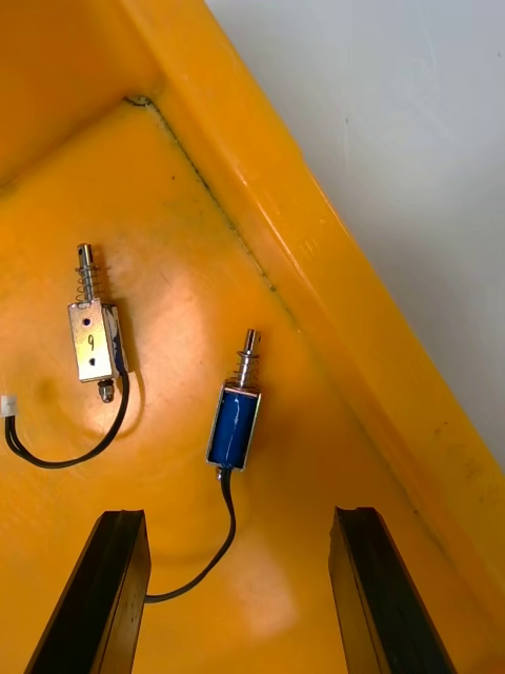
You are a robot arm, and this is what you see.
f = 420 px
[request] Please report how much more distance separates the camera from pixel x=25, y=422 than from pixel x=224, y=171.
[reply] 71 mm more distance.
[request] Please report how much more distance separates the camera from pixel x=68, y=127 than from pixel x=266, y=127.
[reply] 64 mm more distance.
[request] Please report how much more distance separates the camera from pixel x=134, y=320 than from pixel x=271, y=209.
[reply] 71 mm more distance.
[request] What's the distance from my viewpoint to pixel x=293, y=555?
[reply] Looks like 169 mm.
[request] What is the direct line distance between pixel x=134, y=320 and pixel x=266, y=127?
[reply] About 98 mm.
